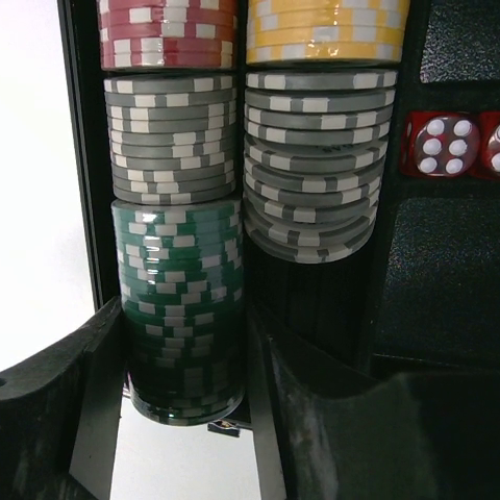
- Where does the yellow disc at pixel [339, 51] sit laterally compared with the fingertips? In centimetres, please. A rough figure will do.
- 4 centimetres right
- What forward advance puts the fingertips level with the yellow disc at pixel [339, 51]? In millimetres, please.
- about 13 millimetres
